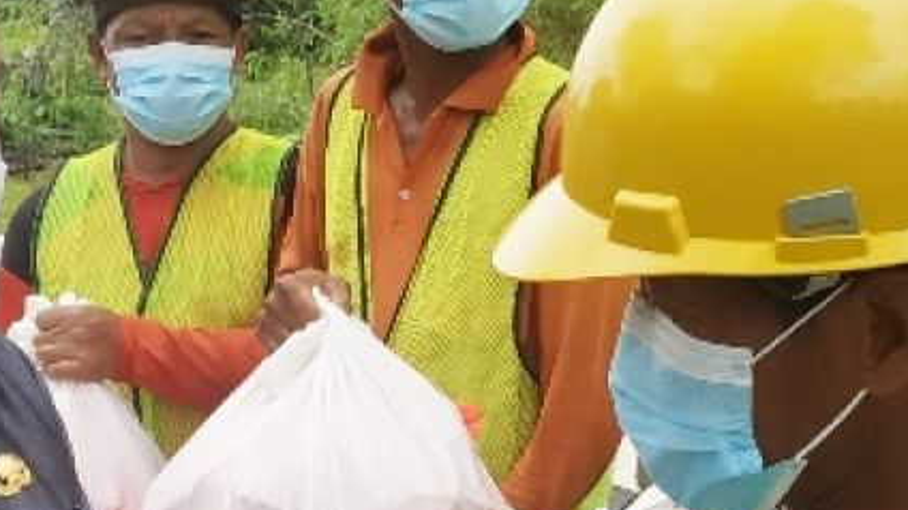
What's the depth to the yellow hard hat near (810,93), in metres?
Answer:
The camera is 1.17 m from the yellow hard hat near (810,93).
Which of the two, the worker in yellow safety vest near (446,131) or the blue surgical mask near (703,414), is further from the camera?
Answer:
The worker in yellow safety vest is further away.
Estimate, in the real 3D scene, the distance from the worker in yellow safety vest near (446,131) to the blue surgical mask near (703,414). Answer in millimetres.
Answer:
About 1097 mm.
